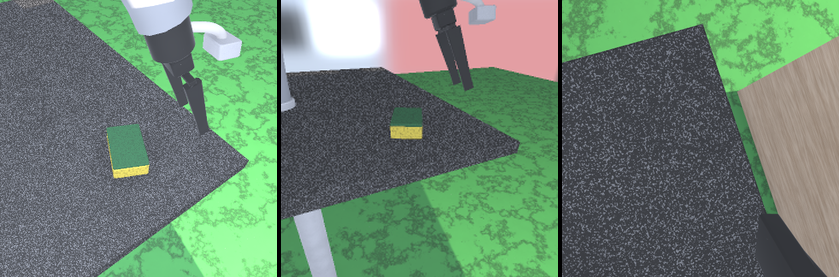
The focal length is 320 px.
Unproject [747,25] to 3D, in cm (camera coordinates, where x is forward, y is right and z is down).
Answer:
(112.9, 15.9, -38.6)

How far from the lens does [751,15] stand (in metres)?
1.135

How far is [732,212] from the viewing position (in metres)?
0.229

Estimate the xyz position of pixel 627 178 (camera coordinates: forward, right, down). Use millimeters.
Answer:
(212, -49, 27)

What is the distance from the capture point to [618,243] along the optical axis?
8.20 inches

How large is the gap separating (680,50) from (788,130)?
699 millimetres

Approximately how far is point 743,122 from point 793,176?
25.8cm

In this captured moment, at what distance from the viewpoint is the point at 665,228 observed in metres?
0.217

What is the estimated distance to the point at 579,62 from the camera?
8.21 inches

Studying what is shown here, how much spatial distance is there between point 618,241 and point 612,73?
112 mm

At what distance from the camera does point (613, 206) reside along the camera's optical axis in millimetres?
209

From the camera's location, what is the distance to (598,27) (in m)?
0.999

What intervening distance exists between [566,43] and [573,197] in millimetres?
903

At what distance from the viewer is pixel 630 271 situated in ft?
0.686

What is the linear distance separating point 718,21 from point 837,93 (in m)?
0.570

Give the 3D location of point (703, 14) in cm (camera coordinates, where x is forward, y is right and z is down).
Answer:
(109.0, 0.8, -41.5)

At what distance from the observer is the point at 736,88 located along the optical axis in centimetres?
110.5
